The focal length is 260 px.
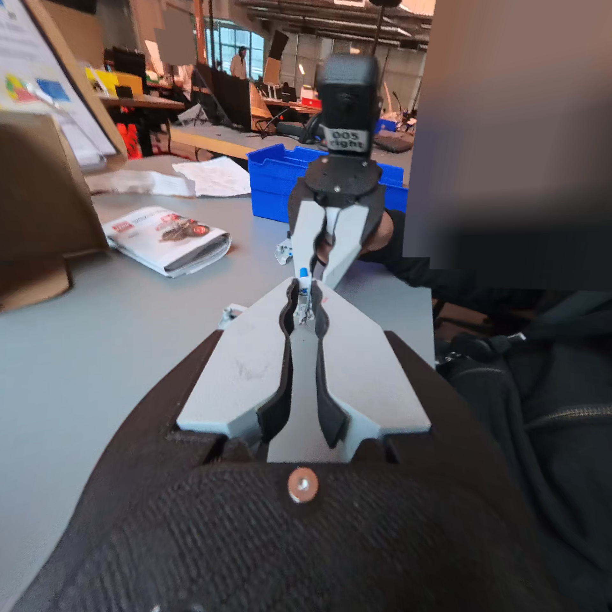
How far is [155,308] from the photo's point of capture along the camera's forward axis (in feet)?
0.84

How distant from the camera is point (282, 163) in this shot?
41.0 centimetres

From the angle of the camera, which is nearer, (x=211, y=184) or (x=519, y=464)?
(x=519, y=464)

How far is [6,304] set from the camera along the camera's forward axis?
22.7cm

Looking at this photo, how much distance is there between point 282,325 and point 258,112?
116.9cm

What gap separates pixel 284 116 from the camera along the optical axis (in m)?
2.50

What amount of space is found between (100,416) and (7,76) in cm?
42.9

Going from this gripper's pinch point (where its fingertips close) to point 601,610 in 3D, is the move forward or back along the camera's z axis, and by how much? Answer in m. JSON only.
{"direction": "back", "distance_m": 0.025}

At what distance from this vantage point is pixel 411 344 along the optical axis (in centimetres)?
27.3

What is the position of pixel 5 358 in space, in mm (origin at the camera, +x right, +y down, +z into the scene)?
(-223, 39, 191)

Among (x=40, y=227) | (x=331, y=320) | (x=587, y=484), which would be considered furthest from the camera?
(x=40, y=227)

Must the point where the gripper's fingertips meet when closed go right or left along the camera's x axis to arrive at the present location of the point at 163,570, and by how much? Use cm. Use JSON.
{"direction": "left", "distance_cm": 2.2}

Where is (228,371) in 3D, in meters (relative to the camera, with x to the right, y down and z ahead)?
(-0.024, 0.020, 0.079)

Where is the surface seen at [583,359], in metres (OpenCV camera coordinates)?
(0.233, 0.044, 0.215)

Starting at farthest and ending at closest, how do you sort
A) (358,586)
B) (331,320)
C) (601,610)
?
(601,610) > (331,320) > (358,586)

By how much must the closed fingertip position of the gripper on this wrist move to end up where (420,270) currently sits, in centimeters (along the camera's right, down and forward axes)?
(15.8, -3.4, 20.0)

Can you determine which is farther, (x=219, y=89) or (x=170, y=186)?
(x=219, y=89)

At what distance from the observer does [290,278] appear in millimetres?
131

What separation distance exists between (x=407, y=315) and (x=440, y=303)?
613mm

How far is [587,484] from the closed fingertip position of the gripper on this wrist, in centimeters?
22.5

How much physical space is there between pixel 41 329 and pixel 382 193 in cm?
32.0

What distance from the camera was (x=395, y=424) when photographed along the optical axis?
64 mm

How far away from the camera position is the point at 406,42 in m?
4.96

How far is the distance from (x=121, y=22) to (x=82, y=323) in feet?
24.15

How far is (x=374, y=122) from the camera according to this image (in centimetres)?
21.2

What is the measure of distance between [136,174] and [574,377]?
2.179 feet

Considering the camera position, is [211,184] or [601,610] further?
[211,184]
